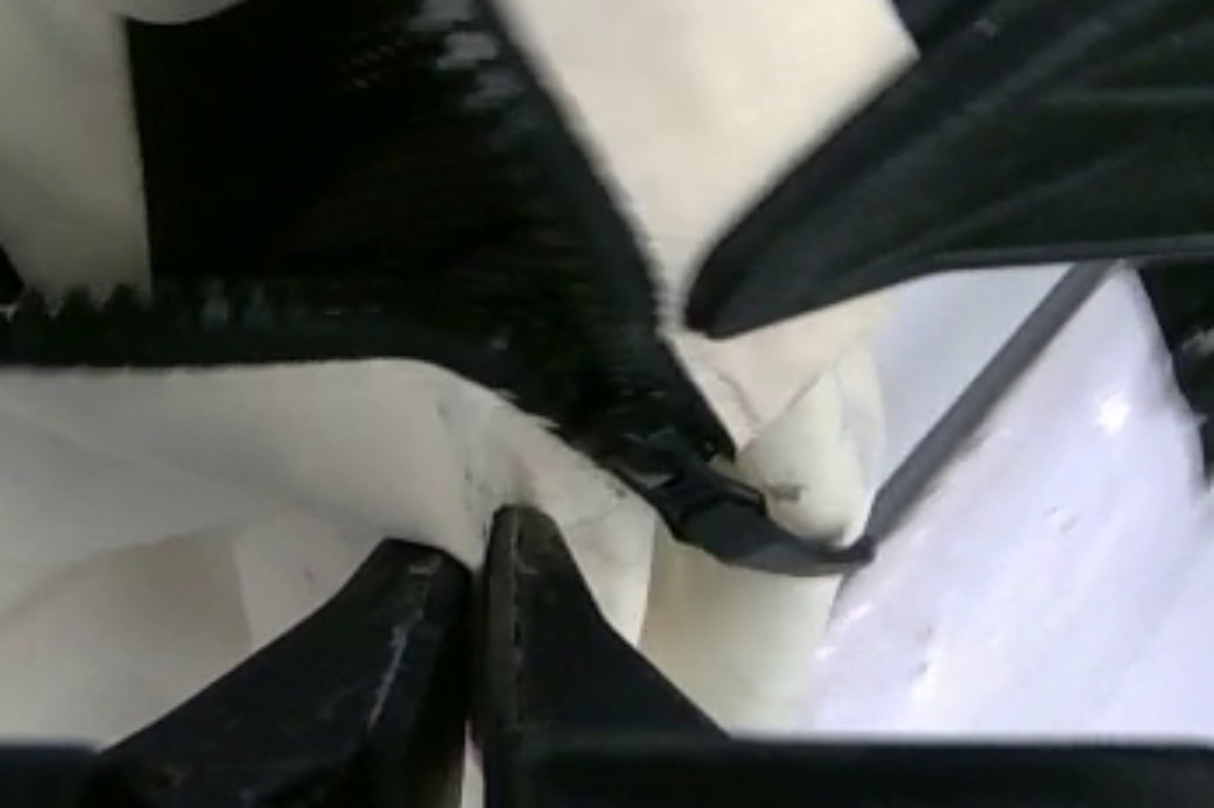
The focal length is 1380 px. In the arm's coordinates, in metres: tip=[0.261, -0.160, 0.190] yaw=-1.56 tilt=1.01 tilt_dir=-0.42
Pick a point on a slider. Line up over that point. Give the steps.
Slider: pixel (729, 512)
Spot straight below the gripper: (479, 533)
Offset right in the picture ≈ 0.033 m
Offset up in the picture ≈ 0.001 m
Picture right, in the arm's axes = (cos(yaw), sin(yaw)) = (cos(-1.56), sin(-1.56)) = (0.011, -1.000)
Picture up, in the arm's axes = (-sin(yaw), cos(yaw)) = (1.000, 0.011)
Move = offset right × picture right + offset up × picture up = 0.033 × (0.011, -1.000) + 0.001 × (1.000, 0.011) = (0.001, -0.033) m
Target = tip + move = (0.261, -0.160) + (0.001, -0.033) = (0.262, -0.193) m
Length of the move = √(0.001² + (-0.033)²) = 0.033 m
Lined up before the move (within 0.02 m)? 0.033 ≥ 0.02, so no
